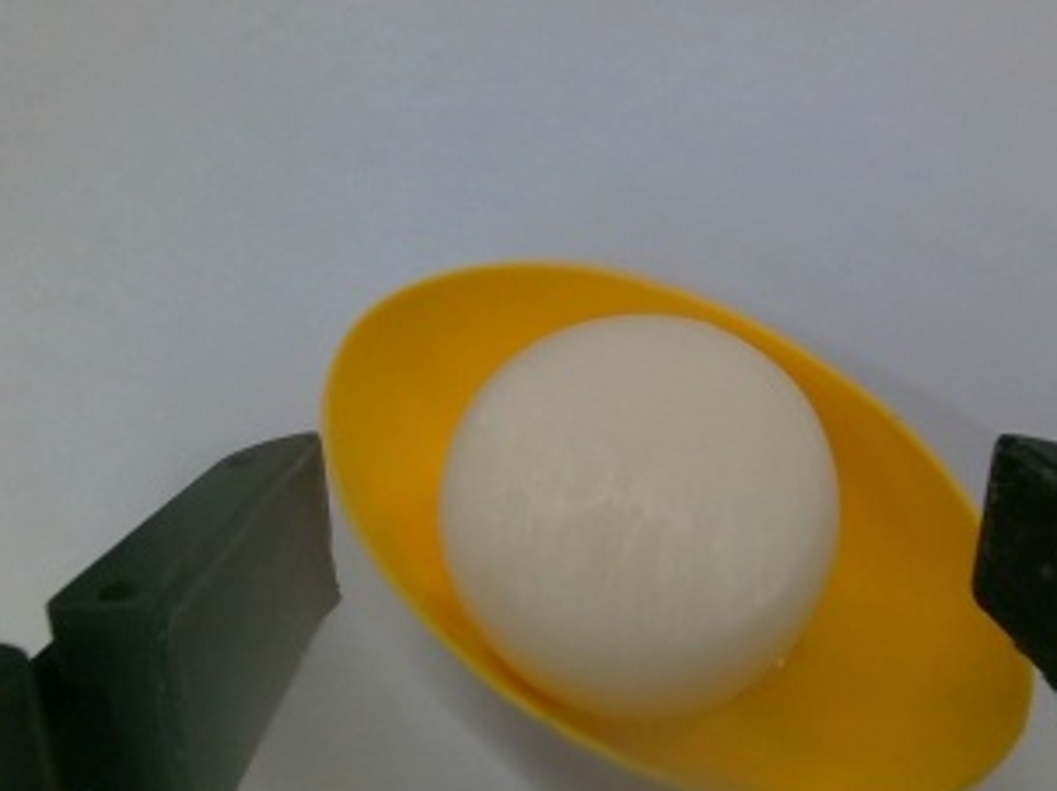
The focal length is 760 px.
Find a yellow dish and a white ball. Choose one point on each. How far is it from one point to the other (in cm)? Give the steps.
Yellow dish: pixel (876, 726), depth ≈ 12.0 cm
White ball: pixel (638, 495), depth ≈ 11.6 cm
Offset in the image plane ≈ 5.3 cm
Depth offset = 12.0 − 11.6 = 0.4 cm
Total distance = √(offset in the image plane² + depth offset²) = √(5.3² + 0.4²) = 5.3 cm
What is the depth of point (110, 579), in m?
0.07
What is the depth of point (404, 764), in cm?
16.4
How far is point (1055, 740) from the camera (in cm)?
14.9
